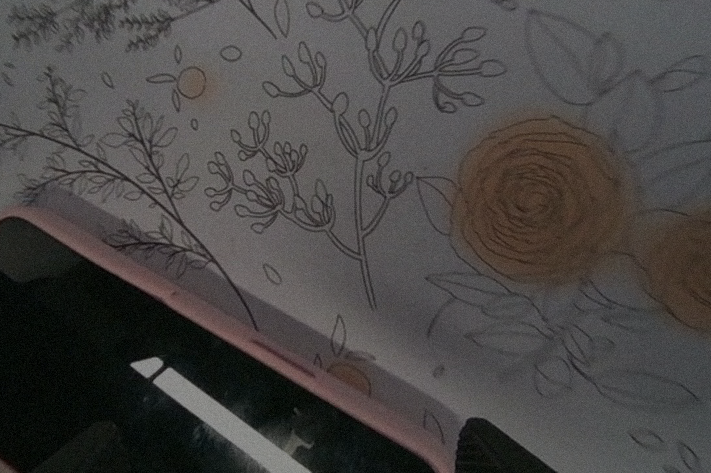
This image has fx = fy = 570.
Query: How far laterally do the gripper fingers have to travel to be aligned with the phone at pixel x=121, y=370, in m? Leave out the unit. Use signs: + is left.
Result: 0.049
